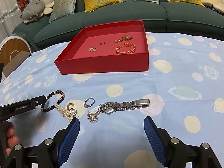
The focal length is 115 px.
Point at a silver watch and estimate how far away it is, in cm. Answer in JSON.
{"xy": [123, 106], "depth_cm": 20.4}
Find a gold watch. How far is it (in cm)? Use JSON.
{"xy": [123, 38], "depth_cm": 36.9}
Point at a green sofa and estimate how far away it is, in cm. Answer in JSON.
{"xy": [148, 9], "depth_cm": 72.9}
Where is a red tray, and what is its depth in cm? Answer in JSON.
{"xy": [101, 68], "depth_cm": 27.0}
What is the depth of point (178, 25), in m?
0.698
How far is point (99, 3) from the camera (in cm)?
98.7
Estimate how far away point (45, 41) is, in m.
1.049
